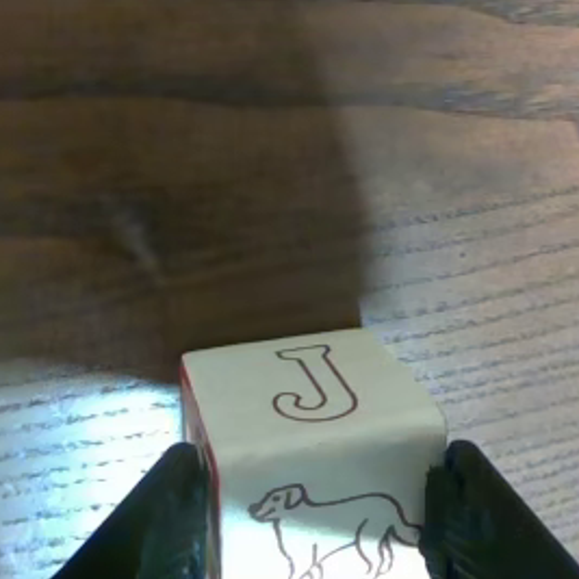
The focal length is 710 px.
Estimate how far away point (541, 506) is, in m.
0.139
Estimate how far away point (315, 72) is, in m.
0.101
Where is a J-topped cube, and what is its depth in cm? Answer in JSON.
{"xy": [309, 415], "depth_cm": 8.8}
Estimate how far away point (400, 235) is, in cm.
11.2
